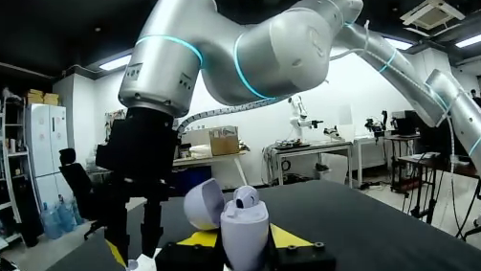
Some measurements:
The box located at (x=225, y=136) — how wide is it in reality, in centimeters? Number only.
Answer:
33.8
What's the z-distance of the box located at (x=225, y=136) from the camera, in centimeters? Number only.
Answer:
243.9
